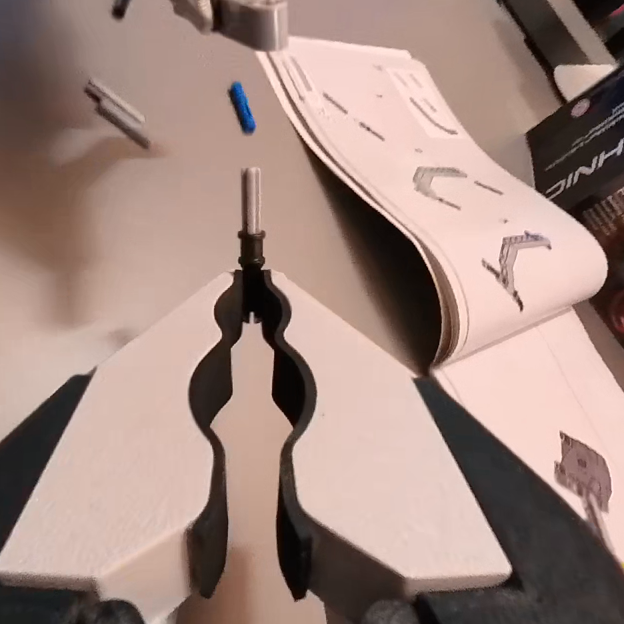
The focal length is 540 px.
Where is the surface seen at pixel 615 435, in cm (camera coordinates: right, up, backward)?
(14.5, -6.1, -28.1)

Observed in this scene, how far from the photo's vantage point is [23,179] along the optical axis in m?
0.161

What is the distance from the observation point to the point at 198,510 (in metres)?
0.069

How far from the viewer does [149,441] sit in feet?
0.258

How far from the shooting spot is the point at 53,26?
0.194m

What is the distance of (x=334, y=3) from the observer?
0.320 metres

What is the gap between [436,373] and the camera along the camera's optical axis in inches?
8.79

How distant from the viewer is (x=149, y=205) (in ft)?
0.606

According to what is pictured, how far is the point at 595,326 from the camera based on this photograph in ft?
1.067

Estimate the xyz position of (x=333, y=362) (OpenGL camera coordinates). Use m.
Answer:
(0.003, -0.009, -0.099)

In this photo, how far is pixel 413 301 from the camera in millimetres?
243

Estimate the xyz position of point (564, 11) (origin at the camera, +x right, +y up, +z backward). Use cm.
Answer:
(23.9, 29.1, -56.2)
